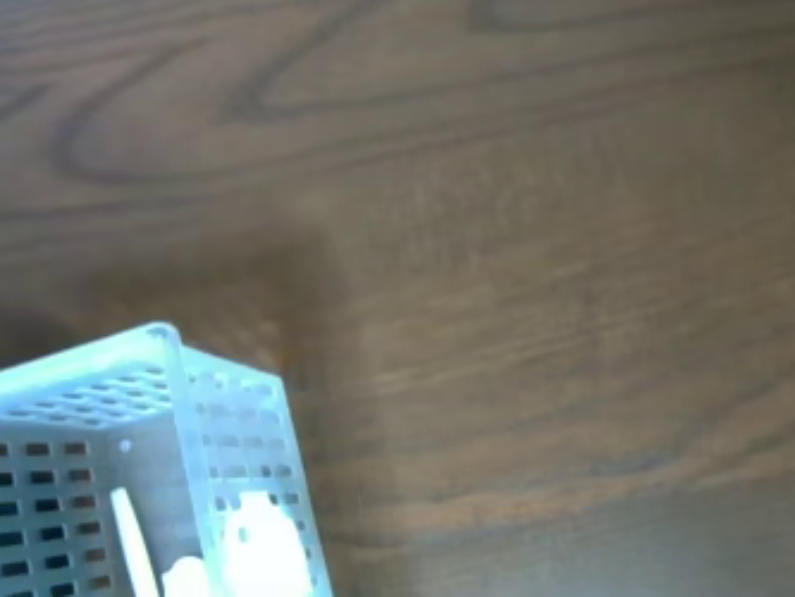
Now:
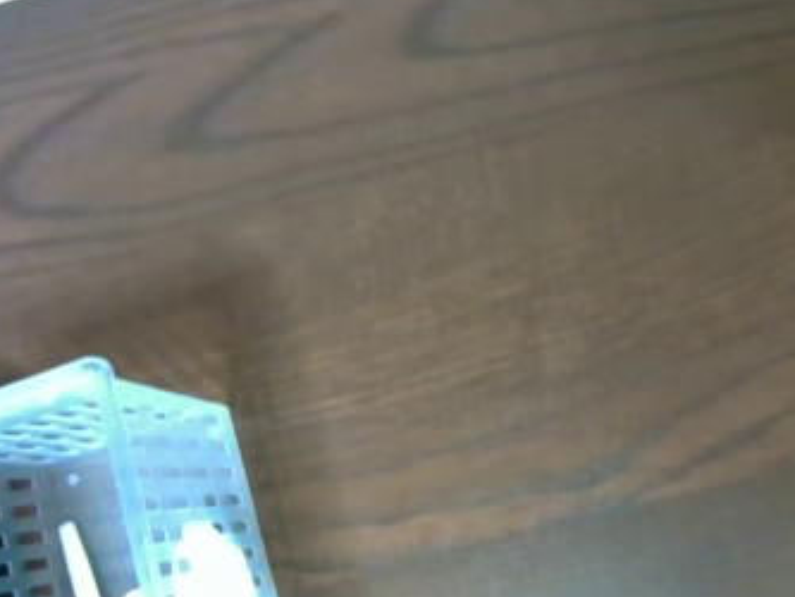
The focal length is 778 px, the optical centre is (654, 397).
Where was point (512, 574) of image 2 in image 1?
[563, 556]
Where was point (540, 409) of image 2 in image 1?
[596, 391]
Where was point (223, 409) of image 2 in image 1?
[276, 380]
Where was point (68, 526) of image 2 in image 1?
[119, 492]
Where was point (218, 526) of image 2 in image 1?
[273, 497]
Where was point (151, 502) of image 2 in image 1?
[213, 470]
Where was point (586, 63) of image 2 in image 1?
[652, 42]
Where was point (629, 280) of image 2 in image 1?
[690, 264]
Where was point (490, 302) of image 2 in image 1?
[549, 281]
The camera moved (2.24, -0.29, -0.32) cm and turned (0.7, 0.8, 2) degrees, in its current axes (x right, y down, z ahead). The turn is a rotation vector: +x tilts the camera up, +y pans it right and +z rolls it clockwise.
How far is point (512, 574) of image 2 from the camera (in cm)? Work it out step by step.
Match in image 1: (563, 556)
Lens distortion: small
Without the rotation = (563, 556) rotated by (-0.7, -0.8, -2) degrees = (558, 569)
Parallax in x = 558 - 512 = 46 px
Pixels from centre = 558 - 654 = -96 px
Depth = (focal length × move right - pixels from centre × move ahead) / parallax = (778 × 2.24 - (-96) × (-0.32)) / 46 = (1742.72 - 30.72) / 46 = 1712 / 46 = 37.2 cm
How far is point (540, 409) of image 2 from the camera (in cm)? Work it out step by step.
Match in image 1: (596, 391)
Lens distortion: small
Without the rotation = (596, 391) rotated by (-0.7, -0.8, -2) degrees = (585, 403)
Parallax in x = 585 - 540 = 45 px
Pixels from centre = 585 - 654 = -69 px
Depth = (focal length × move right - pixels from centre × move ahead) / parallax = (778 × 2.24 - (-69) × (-0.32)) / 45 = (1742.72 - 22.08) / 45 = 1720.64 / 45 = 38.2 cm
